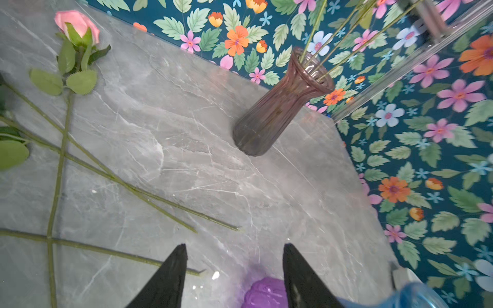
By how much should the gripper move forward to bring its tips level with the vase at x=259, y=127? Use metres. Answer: 0.295 metres more.
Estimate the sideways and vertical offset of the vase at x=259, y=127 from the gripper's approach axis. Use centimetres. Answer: In the end effector's frame, pointing the fingers straight at the vase at x=259, y=127 calls for a shift of 4.5 centimetres to the right and 3.0 centimetres down.
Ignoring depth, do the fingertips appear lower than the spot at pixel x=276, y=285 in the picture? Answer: No.
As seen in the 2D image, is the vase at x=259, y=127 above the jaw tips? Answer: Yes.
